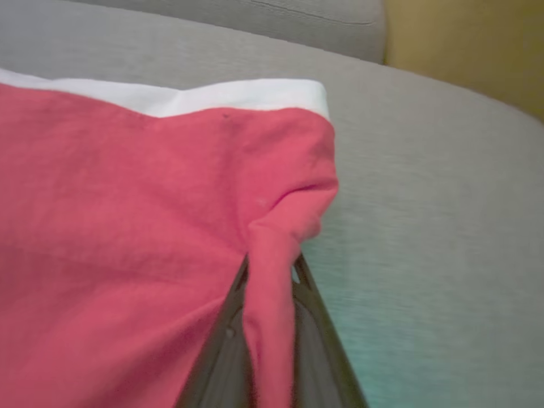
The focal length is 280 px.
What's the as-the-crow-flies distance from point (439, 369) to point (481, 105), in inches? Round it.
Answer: 10 inches
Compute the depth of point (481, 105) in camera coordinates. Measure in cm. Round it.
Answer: 26 centimetres
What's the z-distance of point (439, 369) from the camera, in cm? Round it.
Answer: 12 centimetres
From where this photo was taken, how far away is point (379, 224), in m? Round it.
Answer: 0.16 metres
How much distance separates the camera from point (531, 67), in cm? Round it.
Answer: 35 centimetres
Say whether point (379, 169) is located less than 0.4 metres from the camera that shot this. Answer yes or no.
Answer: yes
